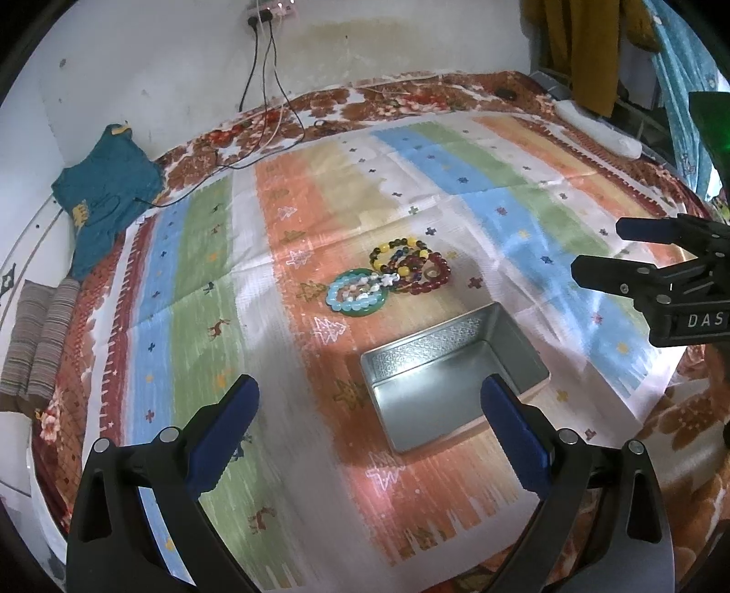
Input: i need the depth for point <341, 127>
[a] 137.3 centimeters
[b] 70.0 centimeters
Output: b
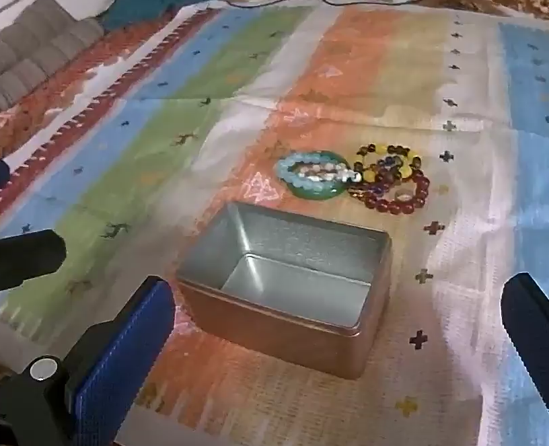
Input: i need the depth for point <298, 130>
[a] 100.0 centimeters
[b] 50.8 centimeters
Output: b
